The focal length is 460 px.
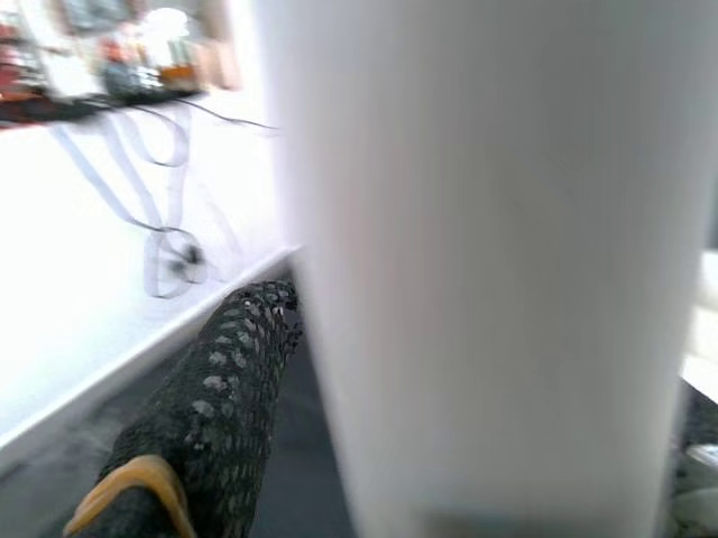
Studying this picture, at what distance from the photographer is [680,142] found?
87mm

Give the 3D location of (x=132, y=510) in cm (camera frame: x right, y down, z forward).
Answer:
(-4.1, 4.5, 8.2)

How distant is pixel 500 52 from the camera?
8.9cm

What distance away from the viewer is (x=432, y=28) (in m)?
0.067

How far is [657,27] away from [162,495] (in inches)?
4.10

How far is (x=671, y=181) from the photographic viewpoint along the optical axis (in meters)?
0.091

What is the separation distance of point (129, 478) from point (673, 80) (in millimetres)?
121

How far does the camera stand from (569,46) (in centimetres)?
8.7

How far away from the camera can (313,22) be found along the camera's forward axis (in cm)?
9.1

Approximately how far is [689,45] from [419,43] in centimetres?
4.6

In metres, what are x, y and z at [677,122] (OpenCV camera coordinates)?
(0.059, -0.026, 0.085)

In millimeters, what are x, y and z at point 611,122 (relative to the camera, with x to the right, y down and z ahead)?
(50, -28, 92)

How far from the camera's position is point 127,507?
82 millimetres

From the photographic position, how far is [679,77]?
0.261ft

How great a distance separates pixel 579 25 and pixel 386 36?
0.034 meters

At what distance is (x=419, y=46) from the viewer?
9.2 cm
